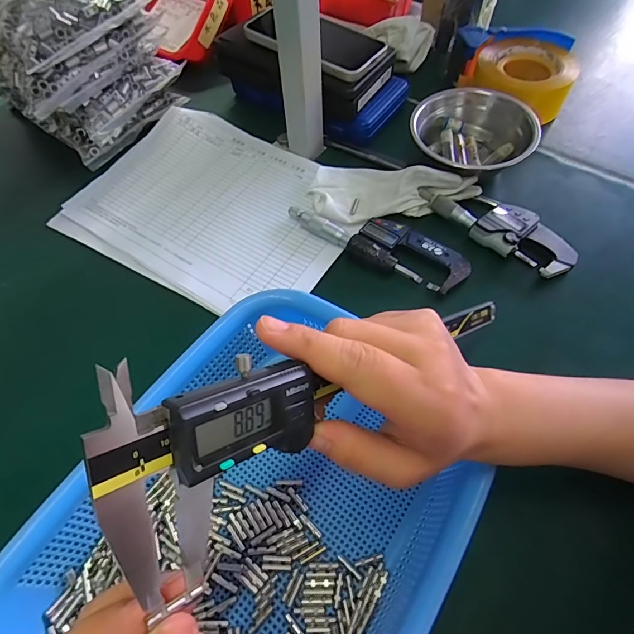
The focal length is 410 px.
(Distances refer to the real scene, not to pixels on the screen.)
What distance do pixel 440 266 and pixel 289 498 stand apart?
0.802ft

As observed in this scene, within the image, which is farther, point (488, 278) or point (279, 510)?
point (488, 278)

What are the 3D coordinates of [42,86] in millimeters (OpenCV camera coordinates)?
(-274, -230, 413)

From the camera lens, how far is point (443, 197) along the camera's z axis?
419 millimetres

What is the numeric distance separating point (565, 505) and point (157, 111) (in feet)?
1.943

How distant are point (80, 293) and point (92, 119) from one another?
20.4cm

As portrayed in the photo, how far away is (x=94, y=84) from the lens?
445 millimetres

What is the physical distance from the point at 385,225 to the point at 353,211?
42 millimetres

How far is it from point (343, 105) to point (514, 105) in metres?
0.174

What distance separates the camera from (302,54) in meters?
0.376

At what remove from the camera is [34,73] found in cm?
40.1

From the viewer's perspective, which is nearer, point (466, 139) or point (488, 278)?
point (488, 278)

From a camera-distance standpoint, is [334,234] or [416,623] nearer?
[416,623]

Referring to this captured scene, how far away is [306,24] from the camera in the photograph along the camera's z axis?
35.6cm

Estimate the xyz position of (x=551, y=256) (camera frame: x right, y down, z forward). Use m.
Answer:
(0.220, -0.057, 0.389)

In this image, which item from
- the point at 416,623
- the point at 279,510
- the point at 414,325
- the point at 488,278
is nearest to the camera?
the point at 414,325

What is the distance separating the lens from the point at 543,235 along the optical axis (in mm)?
402

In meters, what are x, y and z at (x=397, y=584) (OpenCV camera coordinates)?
(0.052, 0.173, 0.268)

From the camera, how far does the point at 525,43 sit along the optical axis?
0.473 m

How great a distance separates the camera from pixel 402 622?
221mm

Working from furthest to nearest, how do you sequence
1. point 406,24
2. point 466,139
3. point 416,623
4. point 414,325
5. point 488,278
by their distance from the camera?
point 406,24
point 466,139
point 488,278
point 416,623
point 414,325

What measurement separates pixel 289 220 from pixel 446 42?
1.109 ft

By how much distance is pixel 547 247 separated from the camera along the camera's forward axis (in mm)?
393
